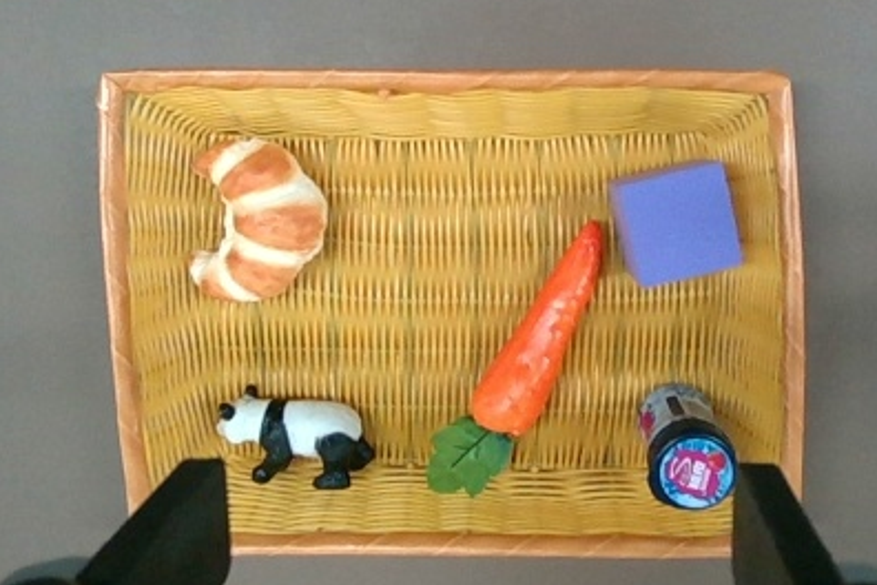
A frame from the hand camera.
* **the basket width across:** 278 millimeters.
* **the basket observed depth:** 549 millimeters.
